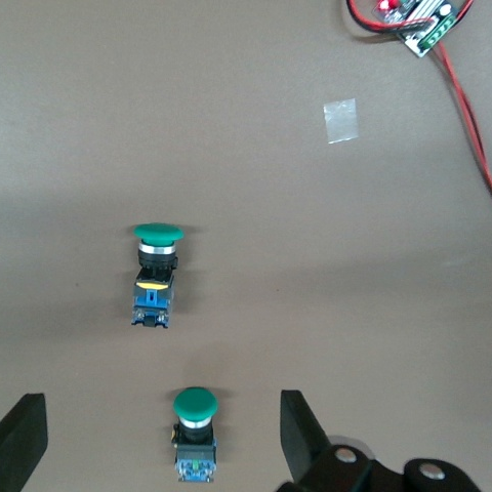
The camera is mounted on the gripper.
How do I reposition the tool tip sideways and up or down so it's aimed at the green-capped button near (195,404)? Right by 1.4 centimetres / down by 8.6 centimetres.
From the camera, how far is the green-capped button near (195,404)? Approximately 34.3 centimetres.
